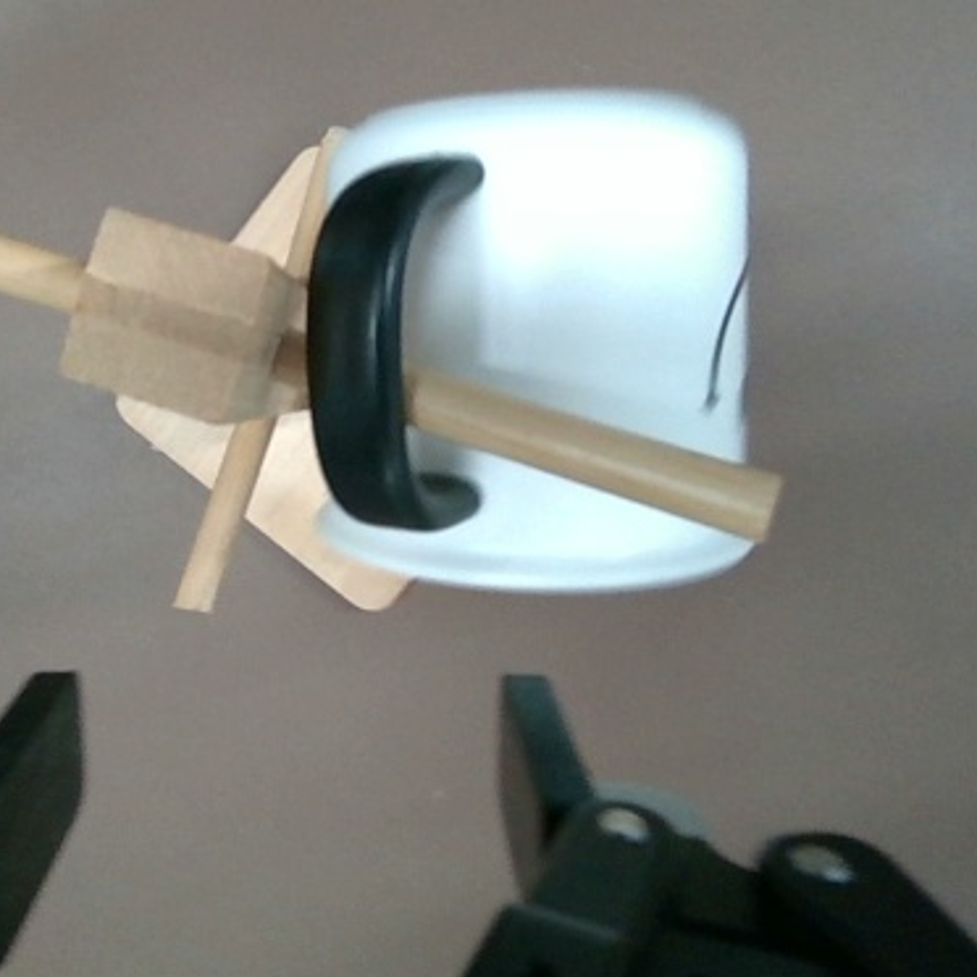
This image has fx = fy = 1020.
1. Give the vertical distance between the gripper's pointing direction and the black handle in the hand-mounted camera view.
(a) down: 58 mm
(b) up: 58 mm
(b)
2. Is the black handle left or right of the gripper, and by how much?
right: 11 mm
